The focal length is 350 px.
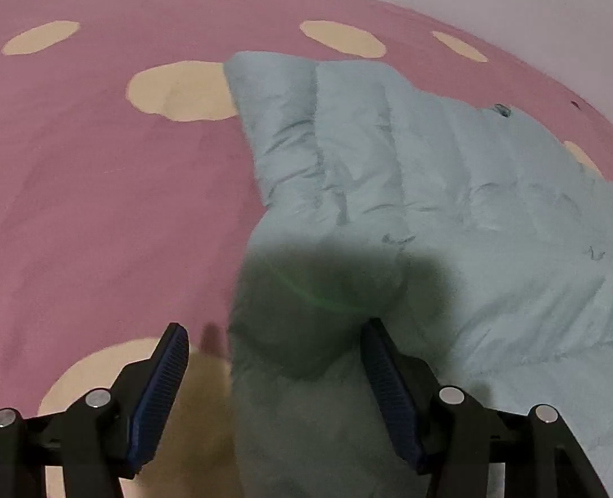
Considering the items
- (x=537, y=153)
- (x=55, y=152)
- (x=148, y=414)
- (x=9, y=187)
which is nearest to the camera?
(x=148, y=414)

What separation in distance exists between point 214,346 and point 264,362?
0.112 ft

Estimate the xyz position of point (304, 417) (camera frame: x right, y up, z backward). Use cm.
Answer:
(0.0, -5.7, -10.9)

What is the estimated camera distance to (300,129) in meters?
0.182

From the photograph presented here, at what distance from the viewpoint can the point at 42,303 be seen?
0.124 metres

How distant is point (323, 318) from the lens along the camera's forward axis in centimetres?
12.0

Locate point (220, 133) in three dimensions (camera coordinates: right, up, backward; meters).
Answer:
(-0.056, 0.077, -0.216)

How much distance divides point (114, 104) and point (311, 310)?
0.213 m

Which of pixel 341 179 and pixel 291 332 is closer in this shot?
pixel 291 332

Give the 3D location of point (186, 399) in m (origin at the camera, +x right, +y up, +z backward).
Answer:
(-0.047, -0.061, -0.124)

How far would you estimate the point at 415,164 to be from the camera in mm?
193

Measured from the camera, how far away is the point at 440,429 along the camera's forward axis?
68 mm

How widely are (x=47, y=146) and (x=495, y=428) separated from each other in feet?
0.871

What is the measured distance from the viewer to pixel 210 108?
0.228 m

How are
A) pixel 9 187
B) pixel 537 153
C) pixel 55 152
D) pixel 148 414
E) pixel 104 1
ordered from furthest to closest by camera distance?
pixel 104 1, pixel 537 153, pixel 55 152, pixel 9 187, pixel 148 414

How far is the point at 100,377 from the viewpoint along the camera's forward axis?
117 mm

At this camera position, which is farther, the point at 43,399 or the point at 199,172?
the point at 199,172

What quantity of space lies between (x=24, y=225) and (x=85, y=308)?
67 millimetres

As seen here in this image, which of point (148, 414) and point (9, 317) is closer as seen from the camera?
point (148, 414)

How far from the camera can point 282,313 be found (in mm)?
120

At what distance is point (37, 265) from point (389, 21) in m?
0.558

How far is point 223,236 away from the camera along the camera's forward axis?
17.2 centimetres

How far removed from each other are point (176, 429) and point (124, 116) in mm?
203
